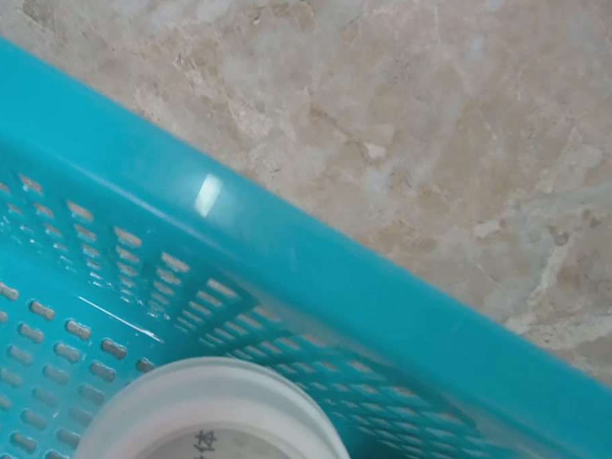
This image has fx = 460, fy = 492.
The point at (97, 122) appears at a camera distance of 7.0 cm.
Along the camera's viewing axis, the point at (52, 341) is 15.6 cm out.
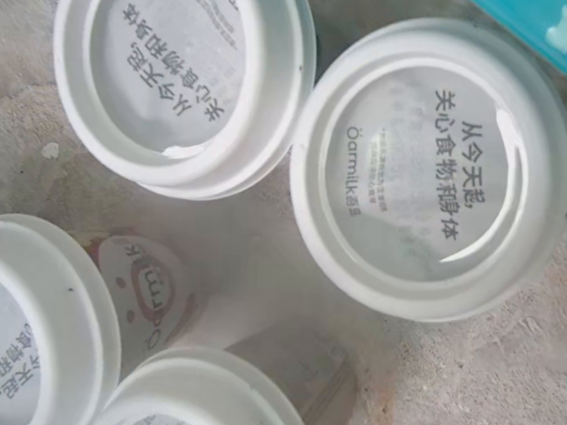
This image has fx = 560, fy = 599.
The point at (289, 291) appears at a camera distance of 24.2 cm.
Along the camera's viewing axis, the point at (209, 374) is 17.8 cm out.
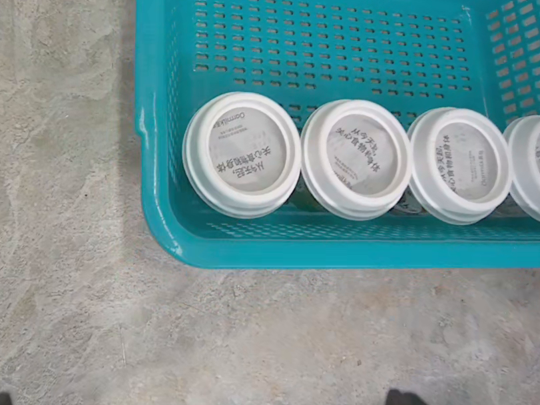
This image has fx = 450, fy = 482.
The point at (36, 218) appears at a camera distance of 28.2 cm.
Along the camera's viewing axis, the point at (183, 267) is 31.1 cm out.
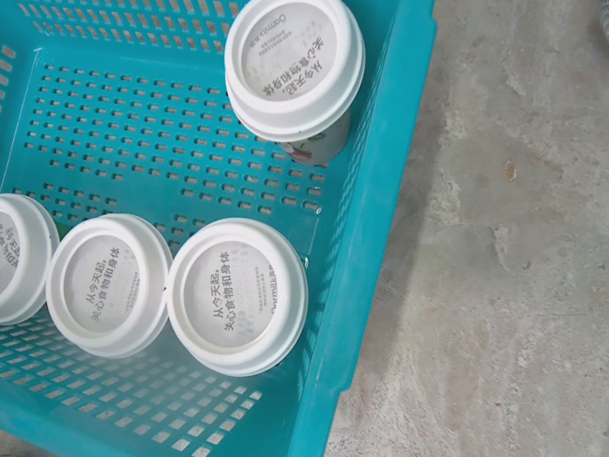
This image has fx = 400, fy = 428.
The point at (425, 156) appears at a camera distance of 26.6 cm.
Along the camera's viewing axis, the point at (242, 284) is 19.9 cm out.
